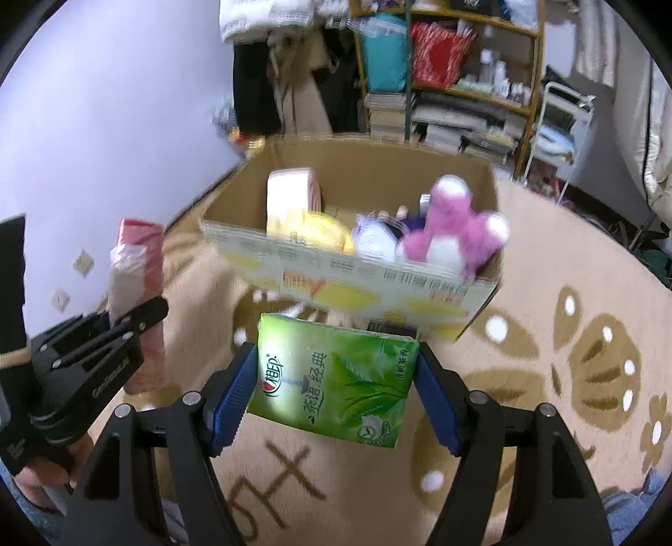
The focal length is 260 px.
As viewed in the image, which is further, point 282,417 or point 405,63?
point 405,63

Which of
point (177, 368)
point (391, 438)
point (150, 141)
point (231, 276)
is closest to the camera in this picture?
point (391, 438)

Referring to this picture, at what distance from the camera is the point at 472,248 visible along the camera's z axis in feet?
0.51

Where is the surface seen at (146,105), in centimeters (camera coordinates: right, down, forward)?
(-76.2, -70.0, 65.1)

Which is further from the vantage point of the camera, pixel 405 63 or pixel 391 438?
pixel 405 63

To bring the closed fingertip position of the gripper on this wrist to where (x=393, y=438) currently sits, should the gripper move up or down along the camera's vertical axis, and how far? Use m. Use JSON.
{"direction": "down", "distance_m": 0.033}

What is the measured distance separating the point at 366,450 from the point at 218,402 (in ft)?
0.56

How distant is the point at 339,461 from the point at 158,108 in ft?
4.08

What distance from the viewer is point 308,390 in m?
0.10

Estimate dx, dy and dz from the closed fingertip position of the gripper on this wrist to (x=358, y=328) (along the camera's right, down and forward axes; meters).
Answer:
(0.022, 0.013, 0.125)

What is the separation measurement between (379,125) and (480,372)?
1.03 m

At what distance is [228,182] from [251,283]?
115 mm

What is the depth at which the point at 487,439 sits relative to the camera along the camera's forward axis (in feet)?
0.17

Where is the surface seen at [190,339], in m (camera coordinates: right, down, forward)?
(-0.171, 0.072, 0.265)

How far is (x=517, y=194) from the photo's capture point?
0.34 metres

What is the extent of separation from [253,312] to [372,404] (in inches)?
8.22

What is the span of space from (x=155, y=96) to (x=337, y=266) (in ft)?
3.75

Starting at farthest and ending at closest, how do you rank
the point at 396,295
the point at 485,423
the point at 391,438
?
the point at 396,295 → the point at 391,438 → the point at 485,423

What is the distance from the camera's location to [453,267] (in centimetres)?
17.4

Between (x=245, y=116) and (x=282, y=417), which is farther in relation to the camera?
(x=245, y=116)

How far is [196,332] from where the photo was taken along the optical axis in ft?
0.89

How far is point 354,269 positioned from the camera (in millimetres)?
173

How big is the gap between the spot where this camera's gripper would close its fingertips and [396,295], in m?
0.07

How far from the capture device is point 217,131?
39.14 inches

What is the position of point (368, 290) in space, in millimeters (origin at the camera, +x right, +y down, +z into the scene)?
(25, 9, 192)

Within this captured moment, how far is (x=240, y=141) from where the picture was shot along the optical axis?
973 millimetres

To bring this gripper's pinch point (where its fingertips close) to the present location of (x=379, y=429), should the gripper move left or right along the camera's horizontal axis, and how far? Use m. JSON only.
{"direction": "right", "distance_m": 0.018}
